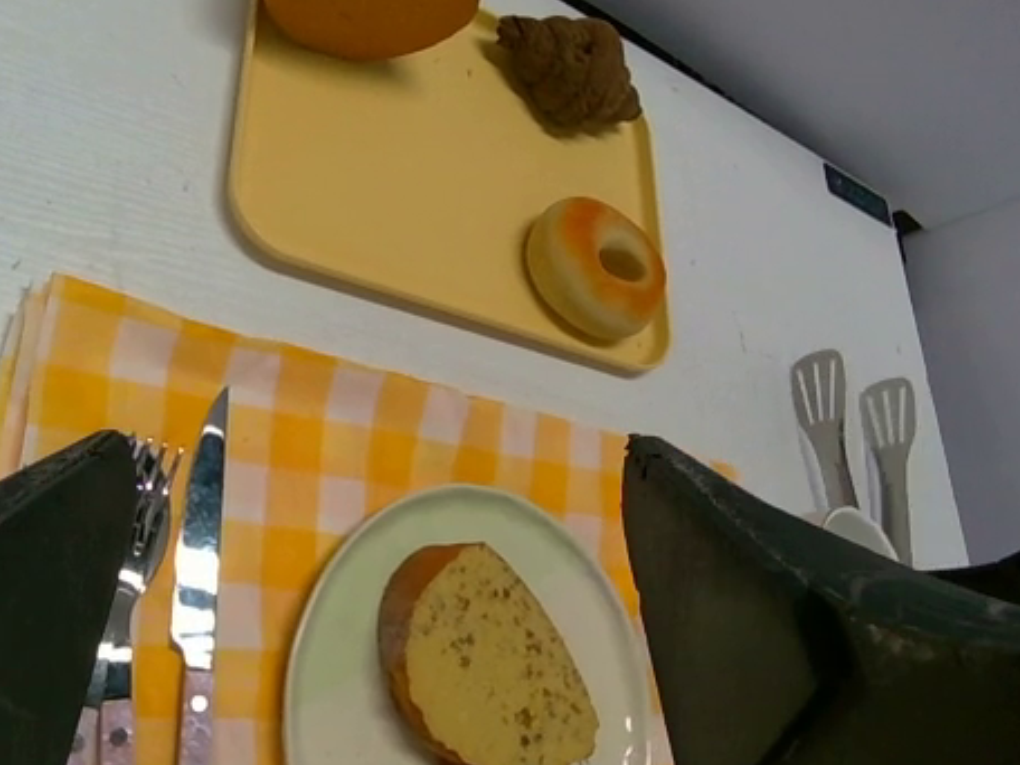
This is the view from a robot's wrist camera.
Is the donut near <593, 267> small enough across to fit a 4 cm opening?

Nope.

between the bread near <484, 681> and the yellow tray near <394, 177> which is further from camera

The yellow tray.

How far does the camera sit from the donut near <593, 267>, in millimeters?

Around 506 mm.

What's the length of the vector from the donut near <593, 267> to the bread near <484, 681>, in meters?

Around 0.241 m.

